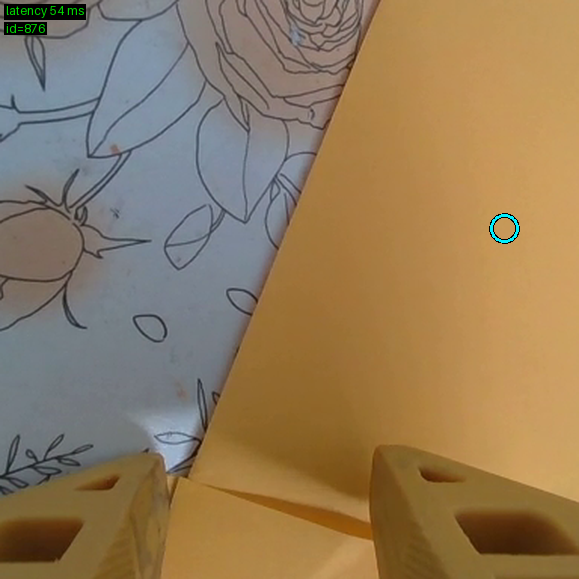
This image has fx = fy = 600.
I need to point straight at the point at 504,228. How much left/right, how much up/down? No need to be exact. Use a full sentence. To face the point at 504,228 head-on, the hand should translate 4 cm right and 3 cm up.
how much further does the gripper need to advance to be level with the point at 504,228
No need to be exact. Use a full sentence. Along the tool axis, the point at 504,228 sits beyond the tool tip by 3 cm.
